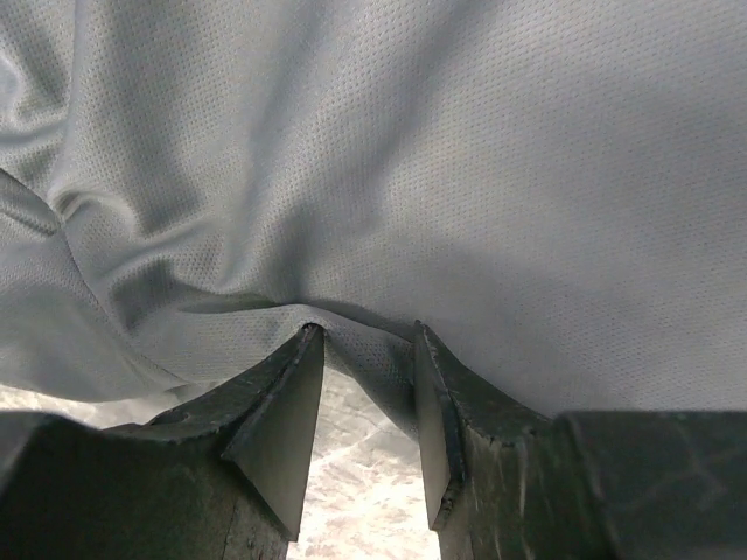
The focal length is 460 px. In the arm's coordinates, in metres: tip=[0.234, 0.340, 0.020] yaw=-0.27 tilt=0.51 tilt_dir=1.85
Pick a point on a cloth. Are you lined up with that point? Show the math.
Cloth: pixel (511, 174)
Where the gripper would land: (367, 333)
Gap right in the image ≈ 0.040 m
Gap up in the image ≈ 0.053 m
Image right, in the arm's axes = (cos(yaw), sin(yaw)) = (cos(-0.27), sin(-0.27)) = (0.964, -0.267)
Image up, in the arm's axes = (-sin(yaw), cos(yaw)) = (0.267, 0.964)
Move = gap right × image right + gap up × image up = 0.040 × (0.964, -0.267) + 0.053 × (0.267, 0.964) = (0.053, 0.040) m
Goal = tip + move = (0.234, 0.340) + (0.053, 0.040) = (0.287, 0.380) m
Length of the move = √(0.053² + 0.040²) = 0.066 m
Lined up (within 0.02 m)? 0.066 ≥ 0.02, so no
